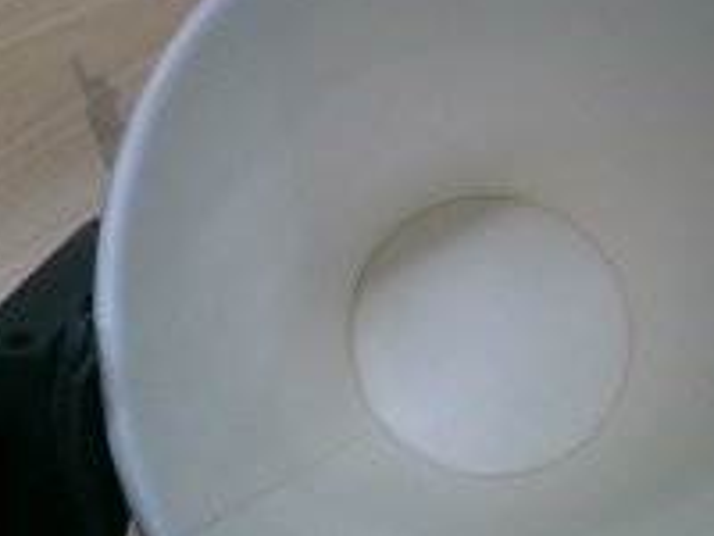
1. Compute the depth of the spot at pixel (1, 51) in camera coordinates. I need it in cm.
about 17.3 cm
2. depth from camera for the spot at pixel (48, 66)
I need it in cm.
about 17.2 cm
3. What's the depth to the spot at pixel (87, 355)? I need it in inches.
about 2.9 in
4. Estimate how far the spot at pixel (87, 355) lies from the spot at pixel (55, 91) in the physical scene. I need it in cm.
about 11.5 cm
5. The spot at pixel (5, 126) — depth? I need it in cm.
about 16.9 cm
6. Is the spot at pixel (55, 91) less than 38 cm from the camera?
yes
